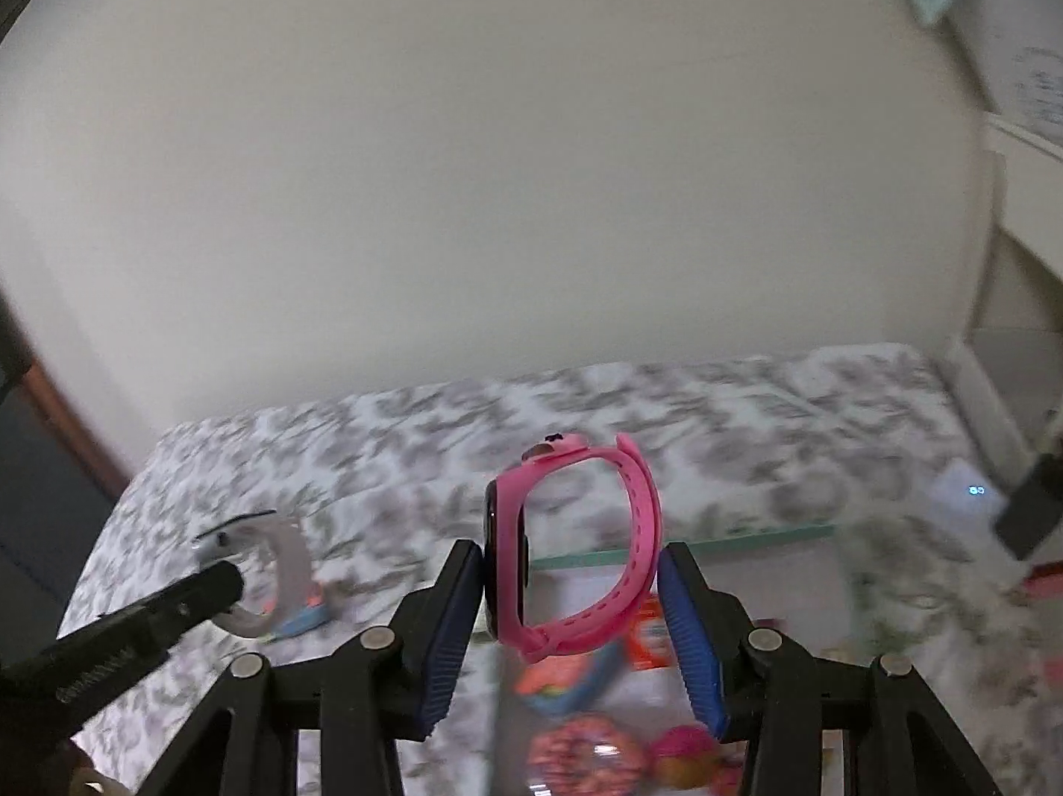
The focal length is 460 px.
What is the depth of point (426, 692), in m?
0.066
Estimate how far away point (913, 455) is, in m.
0.322
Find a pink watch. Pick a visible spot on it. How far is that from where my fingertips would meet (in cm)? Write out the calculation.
Where the fingertips would meet: at (569, 557), depth: about 12.9 cm
Pink watch: at (588, 630), depth: about 11.8 cm
Forward = object depth - fingertip depth = 11.8 - 12.9 = -1.1 cm
Right of the fingertips: about 0.5 cm
Down from the fingertips: about 1.8 cm
Total distance = sqrt(forward^2 + right^2 + down^2) = sqrt((-1.1)^2 + 0.5^2 + 1.8^2) = 2.2 cm
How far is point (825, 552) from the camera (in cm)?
28.7
